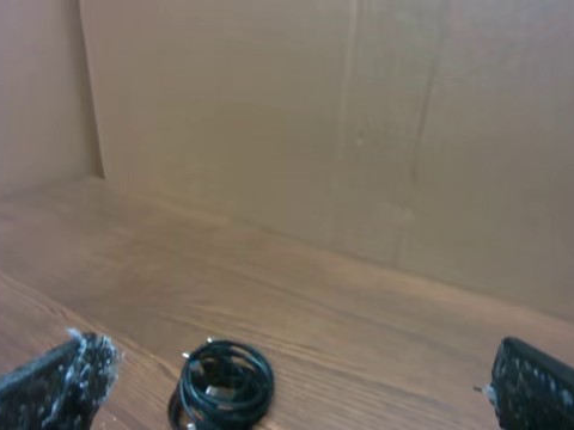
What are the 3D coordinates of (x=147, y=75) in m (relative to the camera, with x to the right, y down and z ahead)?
(-0.306, -0.307, 0.866)

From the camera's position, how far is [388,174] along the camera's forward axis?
0.648m

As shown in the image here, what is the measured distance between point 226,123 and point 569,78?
22.86 inches

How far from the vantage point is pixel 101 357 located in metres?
0.097

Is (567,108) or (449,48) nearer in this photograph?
(567,108)

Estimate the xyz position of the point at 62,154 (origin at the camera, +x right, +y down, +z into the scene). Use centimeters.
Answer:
(-58.2, -15.7, 103.2)

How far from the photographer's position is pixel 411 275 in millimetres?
675

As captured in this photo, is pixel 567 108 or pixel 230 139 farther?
pixel 230 139

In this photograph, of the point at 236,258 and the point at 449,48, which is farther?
the point at 236,258

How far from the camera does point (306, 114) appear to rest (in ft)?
2.269

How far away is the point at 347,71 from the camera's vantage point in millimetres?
627

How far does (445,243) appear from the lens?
2.082 ft

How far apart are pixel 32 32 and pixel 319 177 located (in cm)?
75.4

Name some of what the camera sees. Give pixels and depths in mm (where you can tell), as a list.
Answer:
- cables (221, 385)
- cardboard wall (407, 131): 609 mm

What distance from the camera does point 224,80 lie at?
76.1 centimetres

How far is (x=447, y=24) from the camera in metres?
0.528

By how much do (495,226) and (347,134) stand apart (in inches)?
11.06

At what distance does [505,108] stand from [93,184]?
959mm
